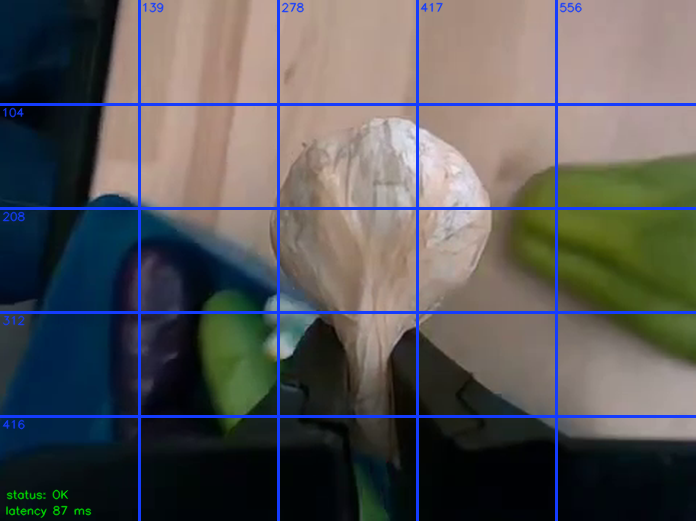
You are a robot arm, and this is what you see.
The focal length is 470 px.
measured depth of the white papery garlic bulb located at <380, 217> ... 0.097 m
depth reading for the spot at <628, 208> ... 0.169 m
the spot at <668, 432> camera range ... 0.205 m
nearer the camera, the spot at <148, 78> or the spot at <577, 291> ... the spot at <577, 291>
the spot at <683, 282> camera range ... 0.156 m
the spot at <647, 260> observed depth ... 0.162 m
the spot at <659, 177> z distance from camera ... 0.170 m
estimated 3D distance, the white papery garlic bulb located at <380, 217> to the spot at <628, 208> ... 0.116 m
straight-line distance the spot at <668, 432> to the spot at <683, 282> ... 0.085 m
